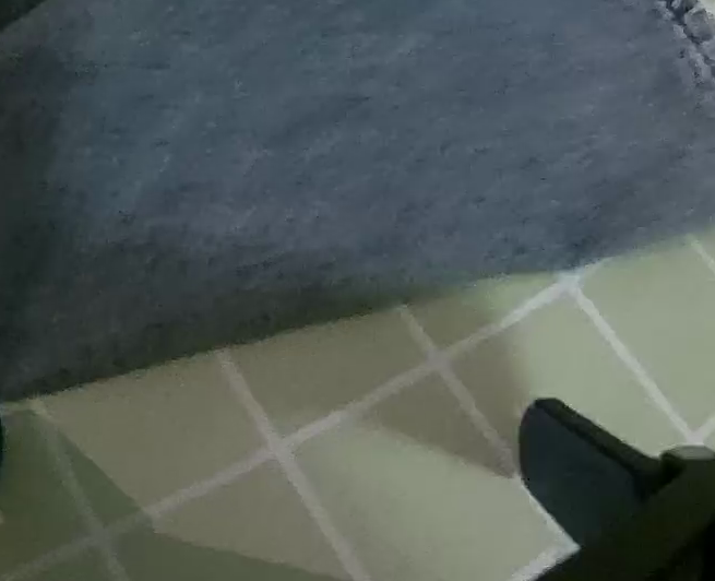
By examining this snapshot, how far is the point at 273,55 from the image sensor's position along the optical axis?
18.4 cm

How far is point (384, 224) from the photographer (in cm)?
17.1

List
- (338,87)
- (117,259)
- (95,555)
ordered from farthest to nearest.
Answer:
(338,87) → (117,259) → (95,555)

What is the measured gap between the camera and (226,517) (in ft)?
0.465

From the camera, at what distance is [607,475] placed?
101mm

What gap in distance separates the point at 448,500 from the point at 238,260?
6.3 cm

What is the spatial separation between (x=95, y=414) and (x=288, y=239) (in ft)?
0.173

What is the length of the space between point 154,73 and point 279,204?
0.043 metres

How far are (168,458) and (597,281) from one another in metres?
0.100

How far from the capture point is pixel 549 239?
0.177m

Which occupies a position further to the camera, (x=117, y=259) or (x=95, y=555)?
(x=117, y=259)

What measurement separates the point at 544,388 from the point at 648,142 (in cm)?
7.2

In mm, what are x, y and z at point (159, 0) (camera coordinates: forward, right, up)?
(180, -46, 69)

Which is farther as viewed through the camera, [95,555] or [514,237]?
[514,237]

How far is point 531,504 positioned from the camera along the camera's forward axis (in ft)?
0.494

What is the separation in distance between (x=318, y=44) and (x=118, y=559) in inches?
4.88

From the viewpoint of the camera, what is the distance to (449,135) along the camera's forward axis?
0.606ft

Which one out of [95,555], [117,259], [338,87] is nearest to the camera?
[95,555]

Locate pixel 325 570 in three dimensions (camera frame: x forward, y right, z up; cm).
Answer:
(13.9, -0.5, -5.0)

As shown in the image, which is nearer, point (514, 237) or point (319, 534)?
point (319, 534)

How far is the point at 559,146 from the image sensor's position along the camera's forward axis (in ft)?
0.618

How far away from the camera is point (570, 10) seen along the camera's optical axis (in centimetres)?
21.0

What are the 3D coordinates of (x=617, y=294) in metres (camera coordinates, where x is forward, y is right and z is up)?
(0.176, 0.058, -0.002)
